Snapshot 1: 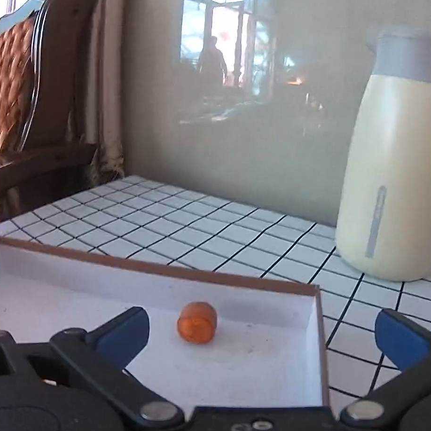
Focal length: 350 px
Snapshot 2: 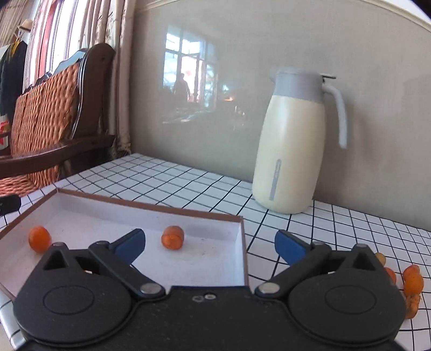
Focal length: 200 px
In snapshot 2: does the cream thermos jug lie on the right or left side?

Right

